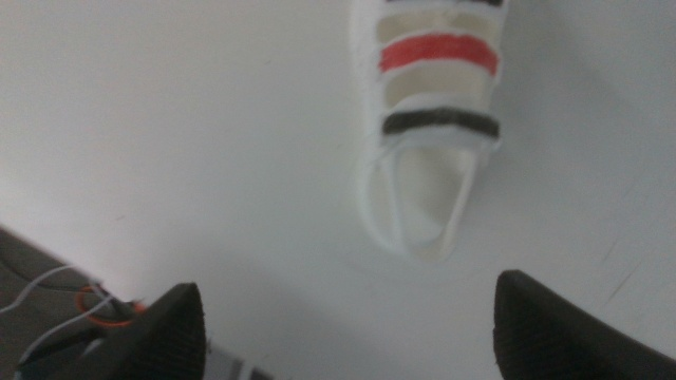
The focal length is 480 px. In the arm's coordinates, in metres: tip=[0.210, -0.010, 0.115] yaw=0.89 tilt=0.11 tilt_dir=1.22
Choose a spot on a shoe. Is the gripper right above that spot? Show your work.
Shoe: at (431, 126)
Where the gripper would land: (323, 186)
Offset right in the picture: about 0.033 m
Offset up in the picture: about 0.037 m
Picture right, in the arm's axes = (cos(yaw), sin(yaw)) = (cos(0.89), sin(0.89)) = (0.629, 0.777)
Picture up, in the arm's axes = (-sin(yaw), cos(yaw)) = (-0.777, 0.629)
Move = offset right * picture right + offset up * picture up = 0.033 * (0.629, 0.777) + 0.037 * (-0.777, 0.629) = (-0.008, 0.049) m
Target = tip + move = (0.210, -0.010) + (-0.008, 0.049) = (0.202, 0.039) m
Distance to move = sqrt((-0.008)^2 + 0.049^2) = 0.050 m
Lined up (within 0.02 m)? 0.050 >= 0.02, so no
